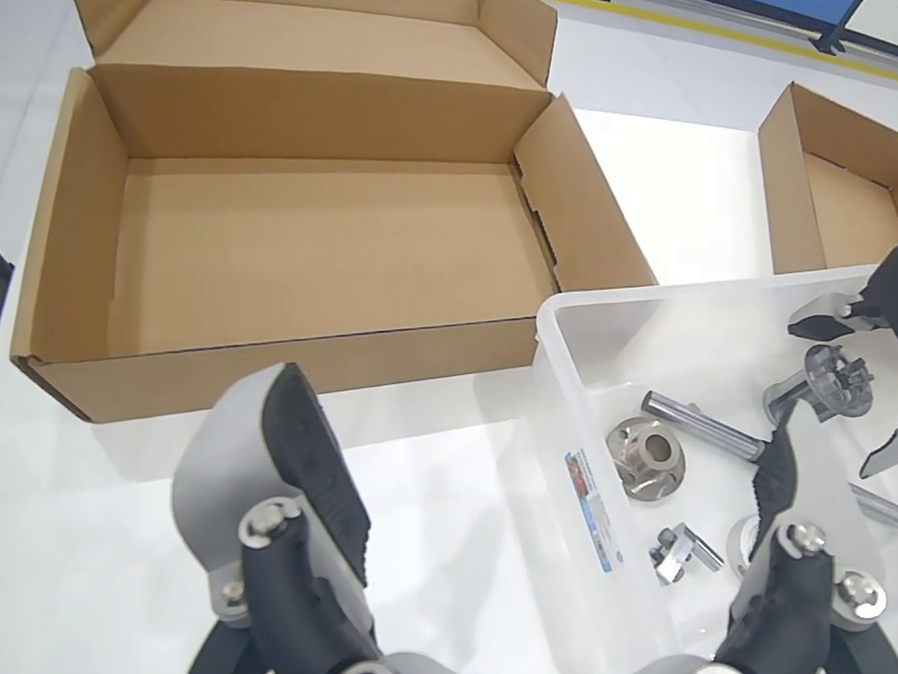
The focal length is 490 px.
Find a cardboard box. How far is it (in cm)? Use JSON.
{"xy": [314, 152], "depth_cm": 37.1}
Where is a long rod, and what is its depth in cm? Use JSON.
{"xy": [694, 421], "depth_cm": 34.2}
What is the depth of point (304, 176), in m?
0.367
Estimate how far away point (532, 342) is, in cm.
30.8
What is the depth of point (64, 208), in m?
0.240
